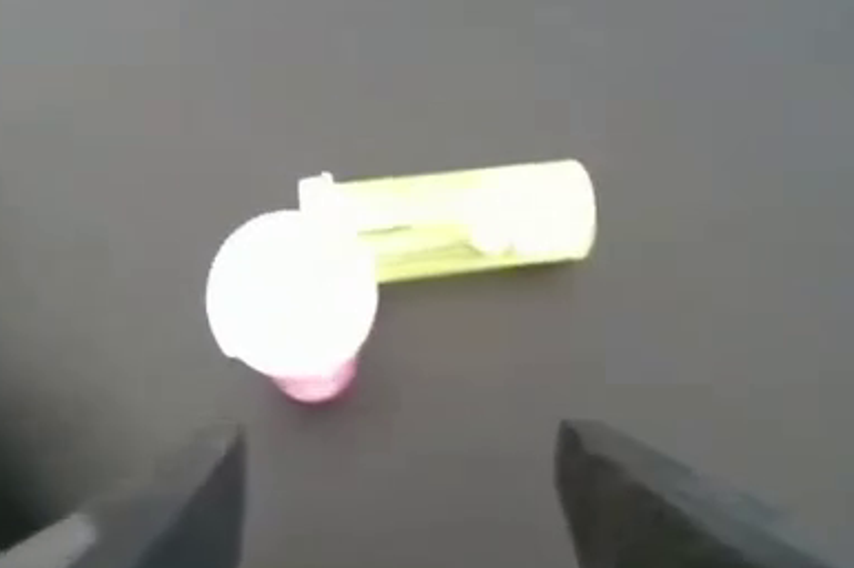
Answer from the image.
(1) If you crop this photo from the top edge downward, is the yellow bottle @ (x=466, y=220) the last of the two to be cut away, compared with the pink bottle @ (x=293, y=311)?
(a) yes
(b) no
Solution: (b)
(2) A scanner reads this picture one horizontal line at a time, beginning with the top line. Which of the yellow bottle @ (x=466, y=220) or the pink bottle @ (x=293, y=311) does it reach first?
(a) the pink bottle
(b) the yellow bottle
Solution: (b)
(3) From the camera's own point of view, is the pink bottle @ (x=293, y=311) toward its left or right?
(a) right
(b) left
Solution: (b)
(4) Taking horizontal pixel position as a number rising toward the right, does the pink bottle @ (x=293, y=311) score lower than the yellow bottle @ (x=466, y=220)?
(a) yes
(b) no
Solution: (a)
